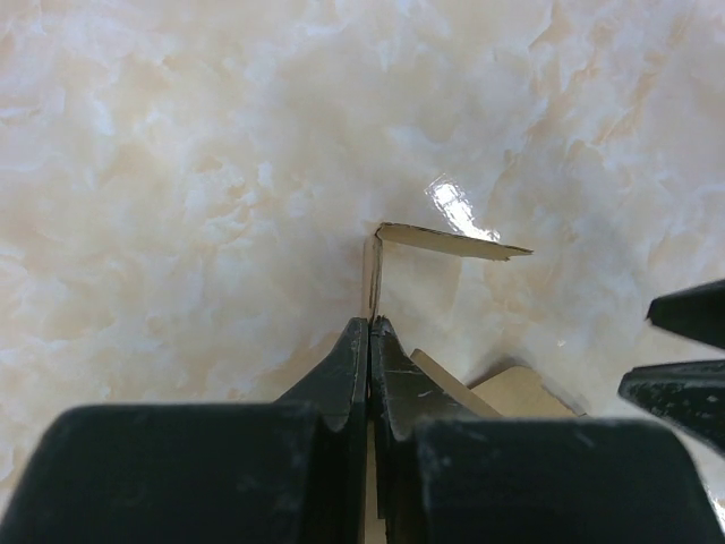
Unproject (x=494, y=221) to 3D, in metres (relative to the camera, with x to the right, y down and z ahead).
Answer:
(0.065, -0.026, 0.227)

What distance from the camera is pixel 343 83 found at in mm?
220

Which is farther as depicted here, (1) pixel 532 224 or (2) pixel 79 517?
(1) pixel 532 224

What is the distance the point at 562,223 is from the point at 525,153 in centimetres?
4.1

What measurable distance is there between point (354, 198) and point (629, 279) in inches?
5.96

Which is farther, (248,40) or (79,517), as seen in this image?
(248,40)

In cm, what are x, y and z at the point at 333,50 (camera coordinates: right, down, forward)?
(-1.7, -11.1, 21.9)

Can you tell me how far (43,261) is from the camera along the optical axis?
21.3cm

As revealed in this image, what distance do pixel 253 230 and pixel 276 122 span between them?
0.06 meters

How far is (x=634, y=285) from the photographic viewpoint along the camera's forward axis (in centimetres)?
23.3

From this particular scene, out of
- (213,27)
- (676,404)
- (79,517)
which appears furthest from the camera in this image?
(213,27)

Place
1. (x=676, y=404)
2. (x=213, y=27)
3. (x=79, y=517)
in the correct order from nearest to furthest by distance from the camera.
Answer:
(x=79, y=517), (x=676, y=404), (x=213, y=27)

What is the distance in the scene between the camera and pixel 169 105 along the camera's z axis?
8.46 inches

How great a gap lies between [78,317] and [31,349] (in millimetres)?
28

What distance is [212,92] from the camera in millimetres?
216

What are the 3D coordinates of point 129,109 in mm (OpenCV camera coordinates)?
(-116, -80, 214)

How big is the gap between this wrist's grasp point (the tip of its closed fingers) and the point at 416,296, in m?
0.08

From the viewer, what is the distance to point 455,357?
228mm

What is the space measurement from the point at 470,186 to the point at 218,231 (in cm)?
12.9

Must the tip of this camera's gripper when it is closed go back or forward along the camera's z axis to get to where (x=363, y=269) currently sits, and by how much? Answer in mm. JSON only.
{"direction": "forward", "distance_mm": 74}

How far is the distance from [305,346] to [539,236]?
0.437ft

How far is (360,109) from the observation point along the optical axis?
221mm

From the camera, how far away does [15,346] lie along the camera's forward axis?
214 mm

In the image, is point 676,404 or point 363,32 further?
point 363,32

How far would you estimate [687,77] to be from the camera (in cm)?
23.1

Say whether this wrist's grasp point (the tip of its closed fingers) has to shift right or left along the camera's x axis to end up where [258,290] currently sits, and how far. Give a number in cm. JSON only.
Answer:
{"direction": "left", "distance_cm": 5.5}

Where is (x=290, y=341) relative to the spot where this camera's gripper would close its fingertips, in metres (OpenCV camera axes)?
(-0.040, 0.015, 0.073)
